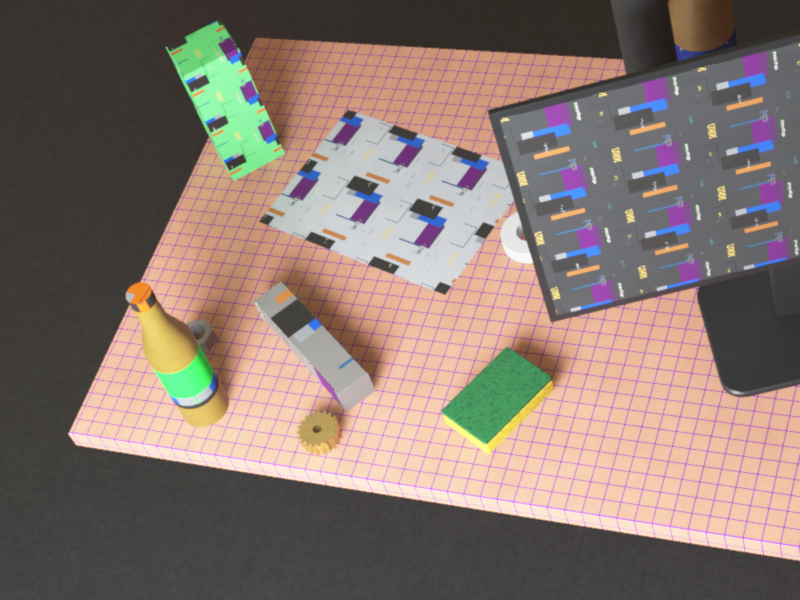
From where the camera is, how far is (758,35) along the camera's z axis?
3149 mm

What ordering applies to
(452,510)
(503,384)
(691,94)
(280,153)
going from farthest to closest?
(452,510) > (280,153) > (503,384) > (691,94)

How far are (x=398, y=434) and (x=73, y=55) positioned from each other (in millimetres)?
1743

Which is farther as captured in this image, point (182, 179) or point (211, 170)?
point (182, 179)

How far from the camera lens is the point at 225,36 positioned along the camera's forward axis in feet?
7.405

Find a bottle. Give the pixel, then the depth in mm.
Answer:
(178, 360), 2050 mm

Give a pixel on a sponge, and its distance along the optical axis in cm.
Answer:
(498, 399), 204.2 cm

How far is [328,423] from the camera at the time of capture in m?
2.087

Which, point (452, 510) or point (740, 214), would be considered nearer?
point (740, 214)

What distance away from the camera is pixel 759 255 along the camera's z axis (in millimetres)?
1928

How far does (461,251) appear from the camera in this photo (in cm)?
221.9

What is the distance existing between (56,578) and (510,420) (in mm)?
1079

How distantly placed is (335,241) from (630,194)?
553 mm

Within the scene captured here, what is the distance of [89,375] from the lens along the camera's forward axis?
305.3 cm

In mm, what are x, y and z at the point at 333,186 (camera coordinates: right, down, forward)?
(-87, -148, 2337)

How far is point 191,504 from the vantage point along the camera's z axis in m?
2.842

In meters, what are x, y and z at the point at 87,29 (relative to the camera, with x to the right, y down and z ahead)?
(-0.628, -0.544, 3.600)

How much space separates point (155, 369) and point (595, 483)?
0.521 meters

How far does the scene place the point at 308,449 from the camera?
6.828 feet
